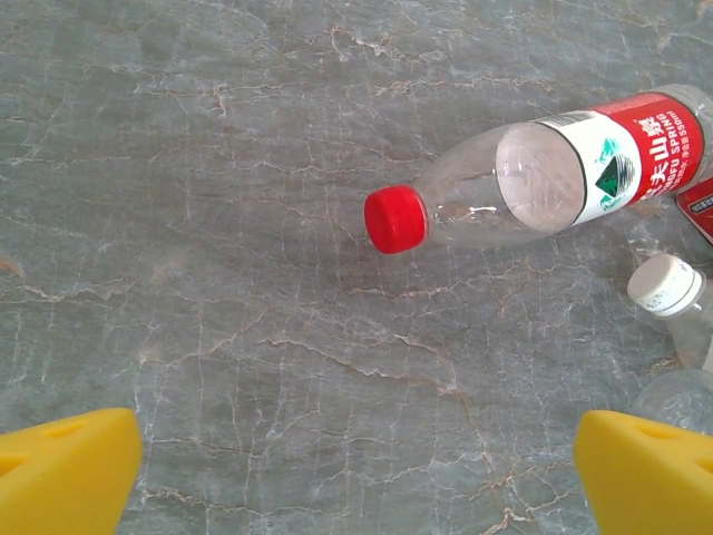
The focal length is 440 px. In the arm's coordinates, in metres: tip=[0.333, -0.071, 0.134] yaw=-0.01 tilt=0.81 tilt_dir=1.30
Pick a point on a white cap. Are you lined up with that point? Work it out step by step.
White cap: pixel (664, 284)
Spot straight below the gripper: (291, 422)
Error right in the picture ~ 0.188 m
Error up in the picture ~ 0.067 m
Picture right, in the arm's axes = (cos(yaw), sin(yaw)) = (cos(-0.01), sin(-0.01)) = (1.000, -0.010)
Picture up, in the arm's axes = (-sin(yaw), cos(yaw)) = (0.010, 1.000)
Move = error right * picture right + error up * picture up = 0.188 * (1.000, -0.010) + 0.067 * (0.010, 1.000) = (0.189, 0.065) m
Goal = tip + move = (0.333, -0.071) + (0.189, 0.065) = (0.522, -0.006) m
Distance to move = sqrt(0.189**2 + 0.065**2) = 0.200 m
Lined up (within 0.02 m)? 0.200 >= 0.02, so no
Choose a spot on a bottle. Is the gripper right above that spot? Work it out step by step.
Bottle: pixel (518, 183)
Spot straight below the gripper: (291, 422)
Error right in the picture ~ 0.100 m
Error up in the picture ~ 0.110 m
Picture right, in the arm's axes = (cos(yaw), sin(yaw)) = (cos(-0.01), sin(-0.01)) = (1.000, -0.010)
Picture up, in the arm's axes = (-sin(yaw), cos(yaw)) = (0.010, 1.000)
Move = error right * picture right + error up * picture up = 0.100 * (1.000, -0.010) + 0.110 * (0.010, 1.000) = (0.101, 0.109) m
Goal = tip + move = (0.333, -0.071) + (0.101, 0.109) = (0.434, 0.038) m
Distance to move = sqrt(0.101**2 + 0.109**2) = 0.149 m
Lined up (within 0.02 m)? 0.149 >= 0.02, so no
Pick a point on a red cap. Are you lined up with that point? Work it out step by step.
Red cap: pixel (394, 212)
Spot straight below the gripper: (291, 422)
Error right in the picture ~ 0.038 m
Error up in the picture ~ 0.091 m
Picture right, in the arm's axes = (cos(yaw), sin(yaw)) = (cos(-0.01), sin(-0.01)) = (1.000, -0.010)
Picture up, in the arm's axes = (-sin(yaw), cos(yaw)) = (0.010, 1.000)
Move = error right * picture right + error up * picture up = 0.038 * (1.000, -0.010) + 0.091 * (0.010, 1.000) = (0.039, 0.091) m
Goal = tip + move = (0.333, -0.071) + (0.039, 0.091) = (0.372, 0.020) m
Distance to move = sqrt(0.039**2 + 0.091**2) = 0.099 m
Lined up (within 0.02 m)? 0.099 >= 0.02, so no
